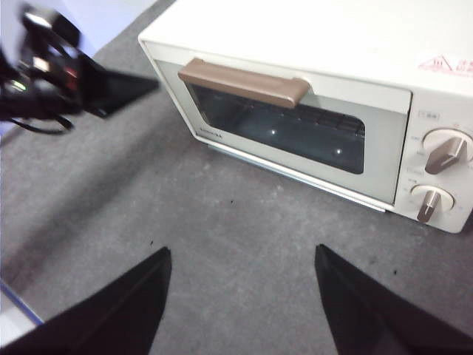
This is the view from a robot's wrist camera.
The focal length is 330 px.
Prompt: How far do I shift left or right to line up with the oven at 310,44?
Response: About 5.6 centimetres to the right.

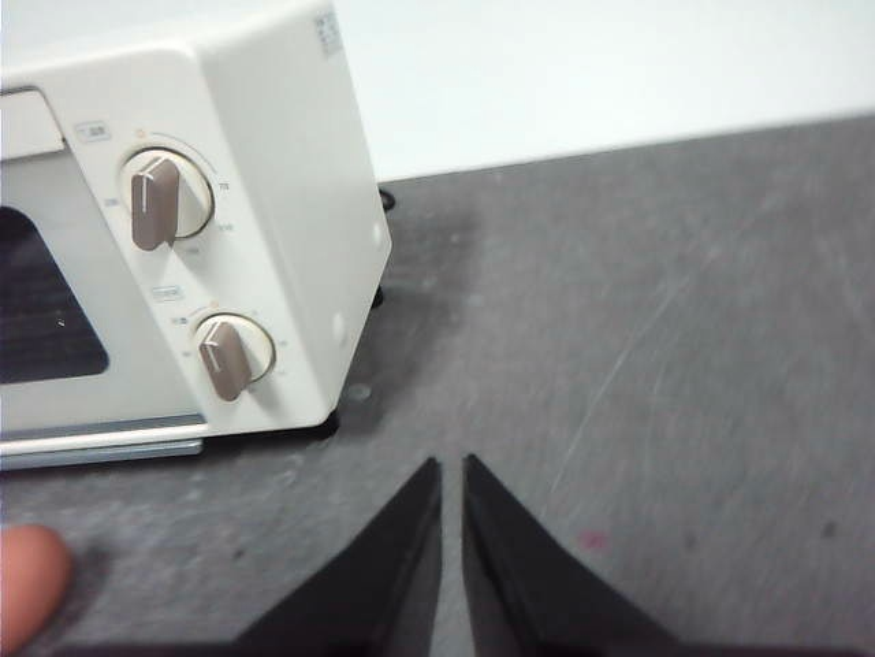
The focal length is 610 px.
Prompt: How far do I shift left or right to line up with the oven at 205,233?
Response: About 10.0 centimetres to the left.

